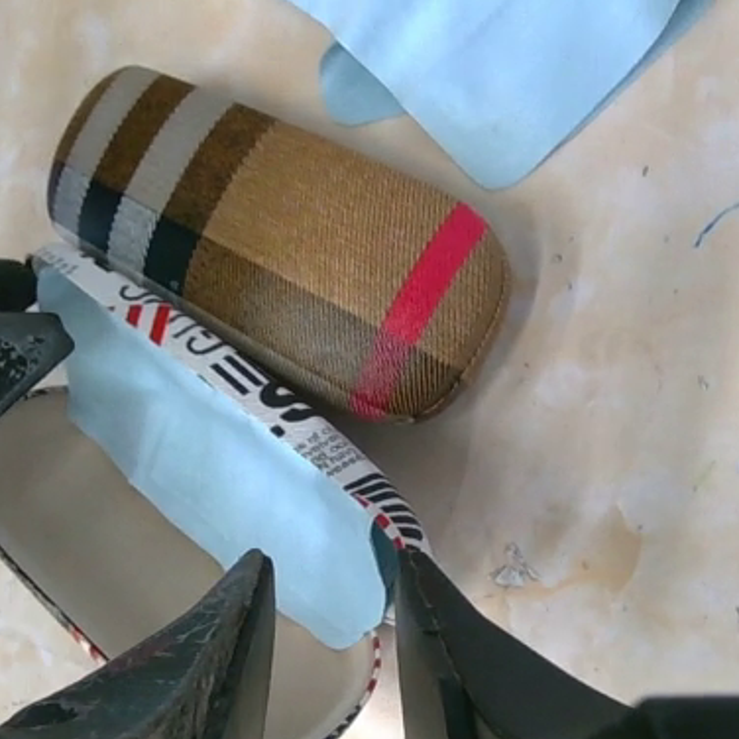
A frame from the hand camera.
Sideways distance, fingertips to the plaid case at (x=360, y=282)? right: 0.5 cm
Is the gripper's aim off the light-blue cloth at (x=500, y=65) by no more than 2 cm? no
